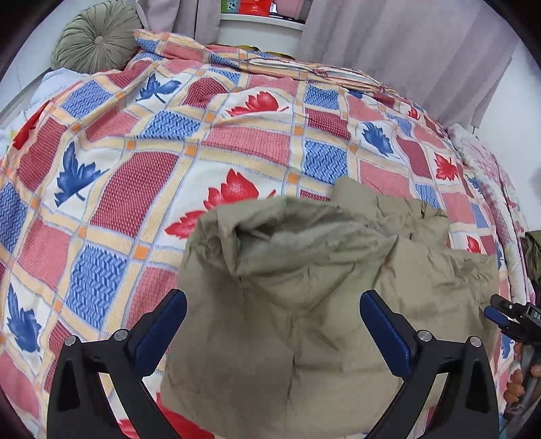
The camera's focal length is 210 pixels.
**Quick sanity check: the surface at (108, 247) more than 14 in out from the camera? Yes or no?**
No

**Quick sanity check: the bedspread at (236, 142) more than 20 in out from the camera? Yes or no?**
No

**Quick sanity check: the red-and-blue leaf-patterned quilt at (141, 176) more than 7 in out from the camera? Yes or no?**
Yes

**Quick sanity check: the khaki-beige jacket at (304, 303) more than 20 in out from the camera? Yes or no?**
No

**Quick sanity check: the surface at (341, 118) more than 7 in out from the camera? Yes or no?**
Yes

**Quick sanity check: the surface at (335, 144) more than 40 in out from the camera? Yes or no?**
No

